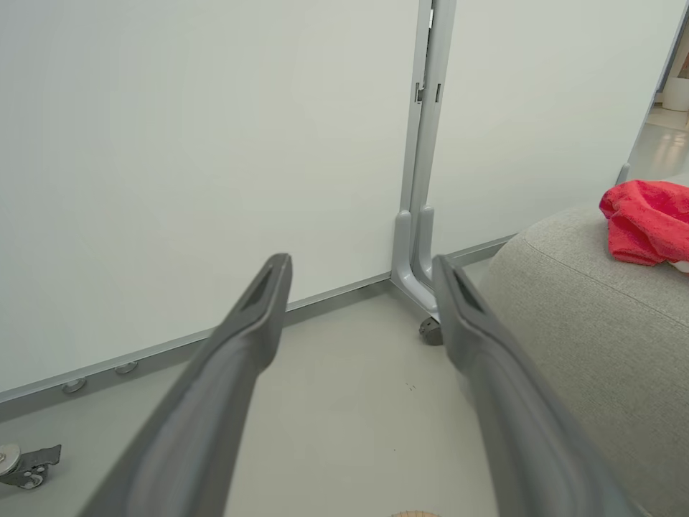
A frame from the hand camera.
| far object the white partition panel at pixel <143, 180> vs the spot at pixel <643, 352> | white partition panel at pixel <143, 180> |
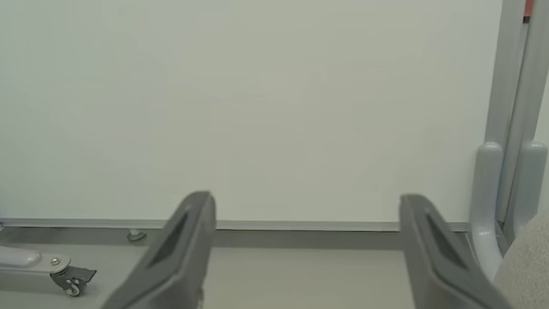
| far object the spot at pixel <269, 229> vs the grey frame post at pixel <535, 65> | spot at pixel <269, 229> |
